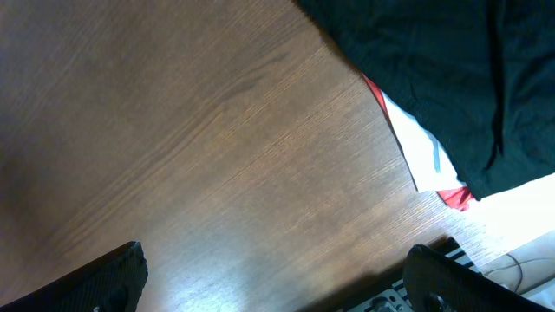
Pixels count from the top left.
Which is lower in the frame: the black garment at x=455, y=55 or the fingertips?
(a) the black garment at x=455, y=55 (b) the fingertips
(b) the fingertips
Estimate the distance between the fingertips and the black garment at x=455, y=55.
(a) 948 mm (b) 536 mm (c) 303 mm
(c) 303 mm
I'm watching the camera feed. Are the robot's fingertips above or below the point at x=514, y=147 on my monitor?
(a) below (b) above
(a) below
